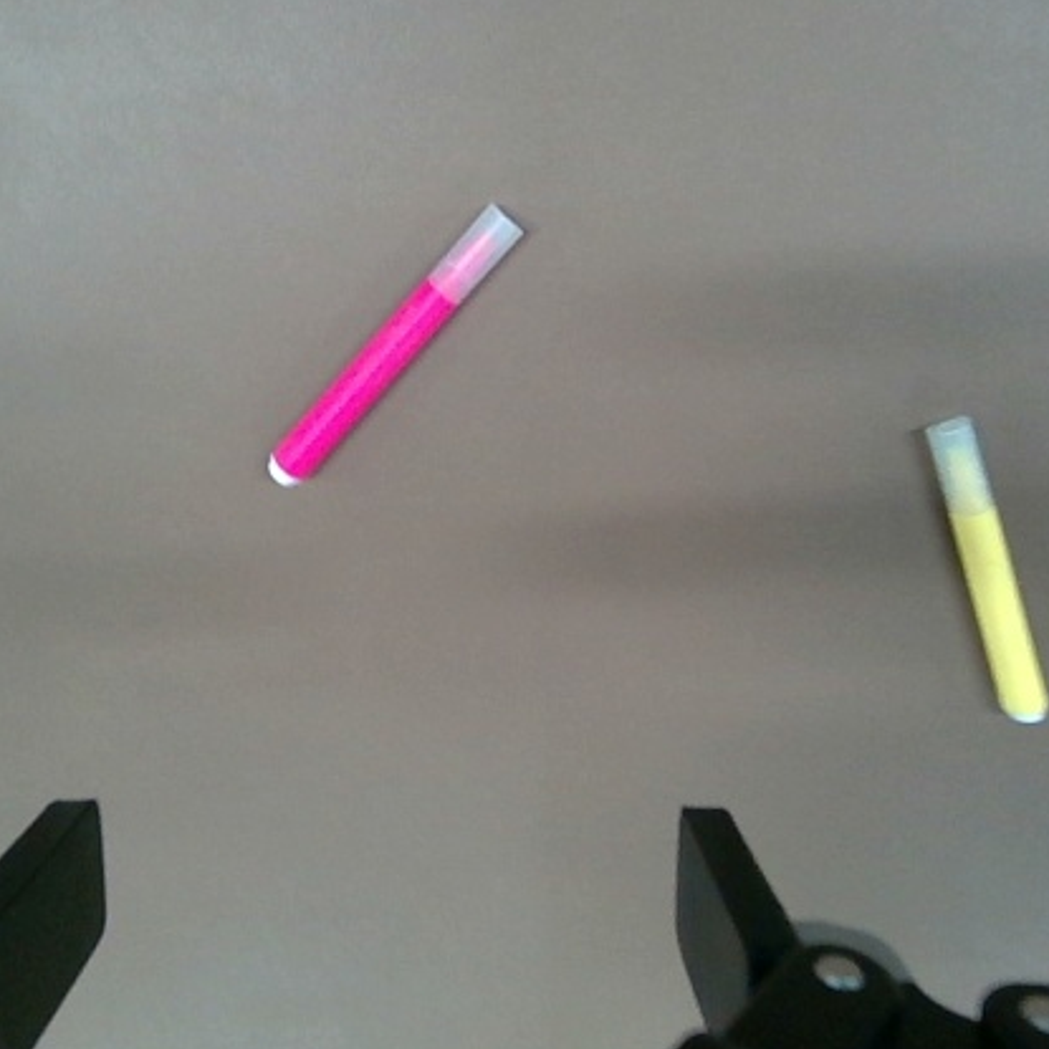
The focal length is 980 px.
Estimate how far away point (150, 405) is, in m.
0.387
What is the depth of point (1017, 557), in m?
0.382
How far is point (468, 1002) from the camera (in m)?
0.468
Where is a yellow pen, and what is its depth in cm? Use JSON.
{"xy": [974, 519], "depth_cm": 37.2}
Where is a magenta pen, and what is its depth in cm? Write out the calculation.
Position in the image: (473, 256)
Opposite edges: (276, 481), (508, 217)
Apparent span = sqrt((508 - 276)^2 + (481 - 217)^2) = 351 px
Actual span ≈ 13.4 cm
Distance from the camera = focal length * actual span / apparent span = 980 * 13.4 / 351 = 37.4 cm
